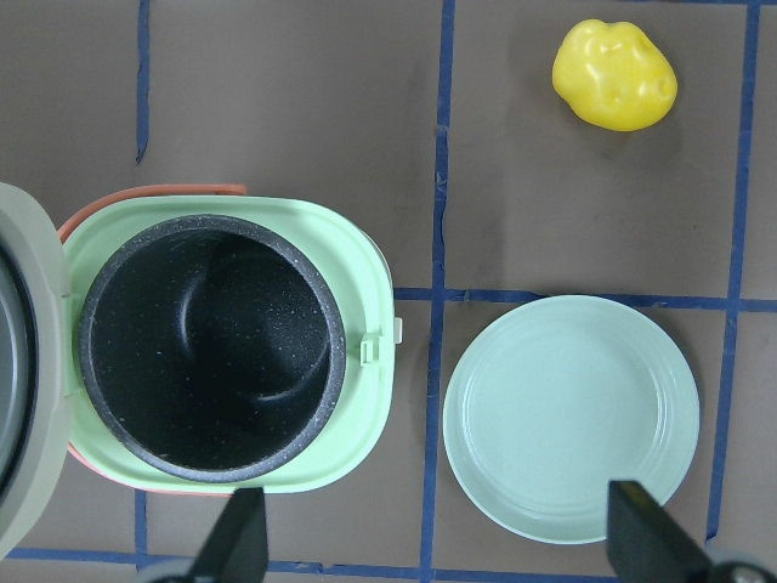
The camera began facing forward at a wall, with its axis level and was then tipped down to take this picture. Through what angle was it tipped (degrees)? 85°
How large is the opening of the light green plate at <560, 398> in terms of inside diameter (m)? 0.188 m
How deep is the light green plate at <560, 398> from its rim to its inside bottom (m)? 0.016 m
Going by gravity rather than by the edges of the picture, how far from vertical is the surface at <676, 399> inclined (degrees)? 69°
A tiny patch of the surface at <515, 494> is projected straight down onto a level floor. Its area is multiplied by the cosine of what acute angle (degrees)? 12°
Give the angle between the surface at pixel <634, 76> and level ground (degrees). 8°
